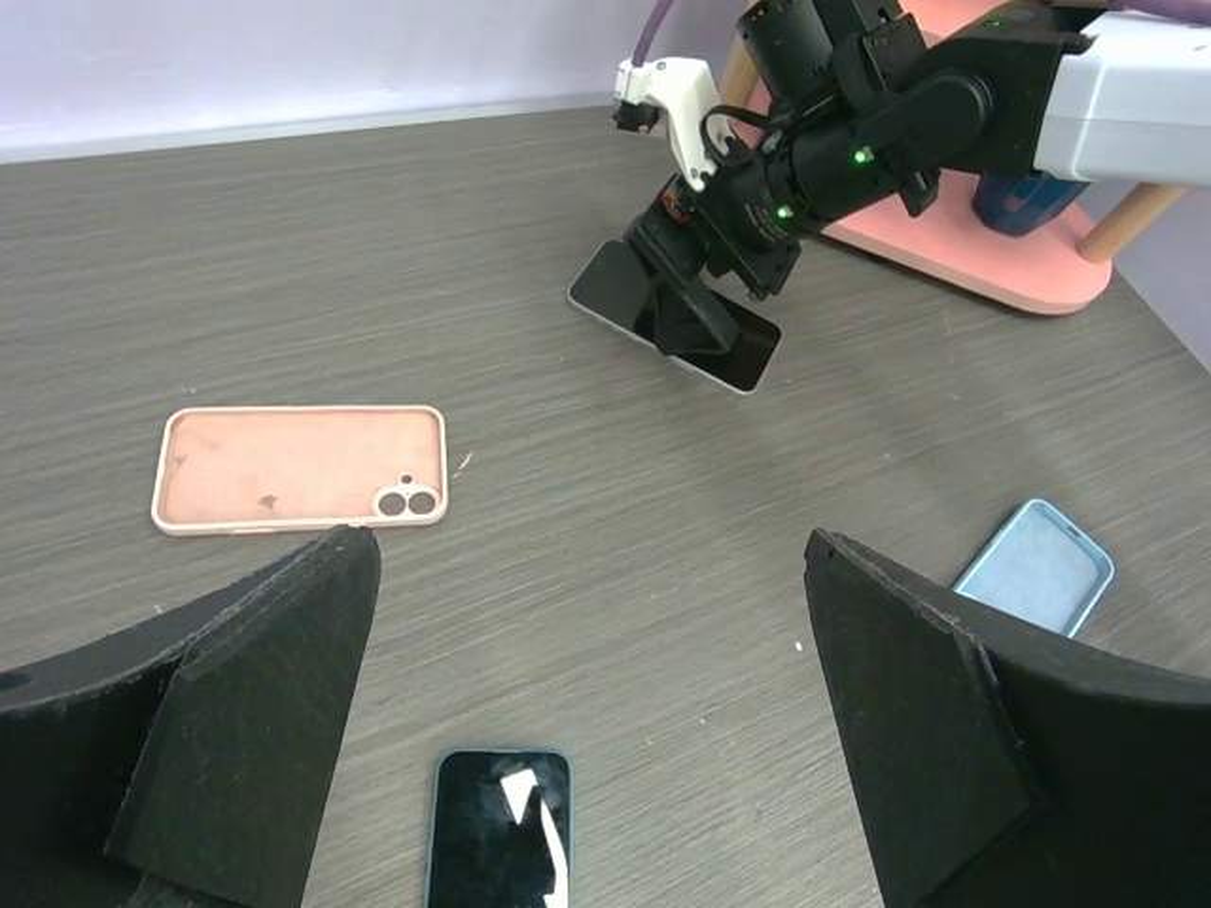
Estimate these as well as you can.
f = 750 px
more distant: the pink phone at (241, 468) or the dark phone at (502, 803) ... The pink phone.
